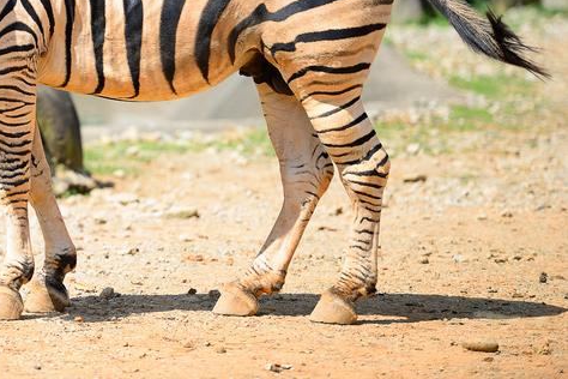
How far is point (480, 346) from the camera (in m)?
9.93
